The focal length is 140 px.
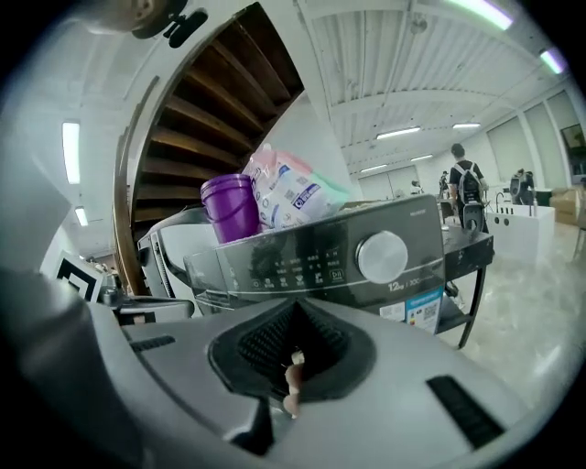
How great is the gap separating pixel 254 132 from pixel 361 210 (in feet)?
6.181

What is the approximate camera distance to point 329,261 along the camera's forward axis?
0.604ft

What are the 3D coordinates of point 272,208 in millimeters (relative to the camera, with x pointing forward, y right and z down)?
(285, -54, -49)

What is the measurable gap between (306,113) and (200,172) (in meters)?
1.473

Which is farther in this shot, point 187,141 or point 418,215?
point 187,141

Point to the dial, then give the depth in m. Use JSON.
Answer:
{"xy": [383, 256], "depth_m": 0.152}

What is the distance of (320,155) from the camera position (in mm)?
1570

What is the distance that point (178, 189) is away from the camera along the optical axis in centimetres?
121.5

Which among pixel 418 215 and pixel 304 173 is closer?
pixel 418 215

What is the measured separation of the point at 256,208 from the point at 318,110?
6.962ft

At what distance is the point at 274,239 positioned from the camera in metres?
0.207

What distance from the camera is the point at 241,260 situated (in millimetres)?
232

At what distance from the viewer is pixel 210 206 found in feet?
1.090

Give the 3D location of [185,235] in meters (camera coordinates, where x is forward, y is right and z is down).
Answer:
(0.530, -0.515, 0.019)

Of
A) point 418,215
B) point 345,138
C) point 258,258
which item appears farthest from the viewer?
point 345,138

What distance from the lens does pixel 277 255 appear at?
0.207 meters

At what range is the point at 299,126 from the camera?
1.498 m

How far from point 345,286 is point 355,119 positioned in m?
3.236
